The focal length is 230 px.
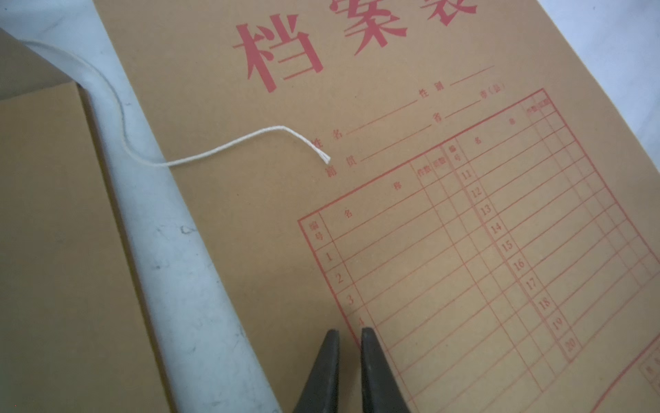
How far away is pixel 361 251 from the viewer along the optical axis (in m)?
0.101

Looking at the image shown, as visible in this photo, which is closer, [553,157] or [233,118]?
[233,118]

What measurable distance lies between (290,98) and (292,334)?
0.098 m

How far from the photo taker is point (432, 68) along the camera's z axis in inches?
5.06

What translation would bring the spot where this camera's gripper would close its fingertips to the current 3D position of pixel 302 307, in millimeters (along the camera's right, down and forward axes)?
(-16, -13, -3)

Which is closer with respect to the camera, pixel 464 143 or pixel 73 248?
pixel 73 248

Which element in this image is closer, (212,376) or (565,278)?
(212,376)

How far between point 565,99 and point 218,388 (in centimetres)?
22.5

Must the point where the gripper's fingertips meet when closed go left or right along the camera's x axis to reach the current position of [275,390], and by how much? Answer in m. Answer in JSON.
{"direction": "left", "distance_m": 0.025}

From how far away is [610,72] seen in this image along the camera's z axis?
154 millimetres

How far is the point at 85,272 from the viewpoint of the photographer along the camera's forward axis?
84 millimetres

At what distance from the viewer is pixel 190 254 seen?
0.092 meters

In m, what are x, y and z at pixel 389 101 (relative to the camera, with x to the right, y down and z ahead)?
(0.025, -0.051, 0.120)

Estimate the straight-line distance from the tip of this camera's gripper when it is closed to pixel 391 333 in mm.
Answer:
21

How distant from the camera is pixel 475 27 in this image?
140 mm

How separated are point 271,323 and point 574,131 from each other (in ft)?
0.621

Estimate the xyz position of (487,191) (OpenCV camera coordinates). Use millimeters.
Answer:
(74, -8, 118)

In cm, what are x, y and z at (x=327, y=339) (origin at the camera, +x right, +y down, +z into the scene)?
(-0.5, 4.5, 8.5)

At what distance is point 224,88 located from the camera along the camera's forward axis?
107 mm

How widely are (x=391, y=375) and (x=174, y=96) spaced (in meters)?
0.133

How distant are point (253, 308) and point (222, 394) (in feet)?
0.095

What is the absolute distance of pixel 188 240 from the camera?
93mm

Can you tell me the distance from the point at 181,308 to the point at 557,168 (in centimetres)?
19.3

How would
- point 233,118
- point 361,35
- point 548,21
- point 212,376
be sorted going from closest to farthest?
point 212,376
point 233,118
point 361,35
point 548,21

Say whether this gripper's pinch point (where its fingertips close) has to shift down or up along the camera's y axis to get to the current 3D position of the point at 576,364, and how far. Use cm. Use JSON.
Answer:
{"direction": "down", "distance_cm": 1.7}

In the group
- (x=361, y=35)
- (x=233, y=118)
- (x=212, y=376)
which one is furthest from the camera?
(x=361, y=35)

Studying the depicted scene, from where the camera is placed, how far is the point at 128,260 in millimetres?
88
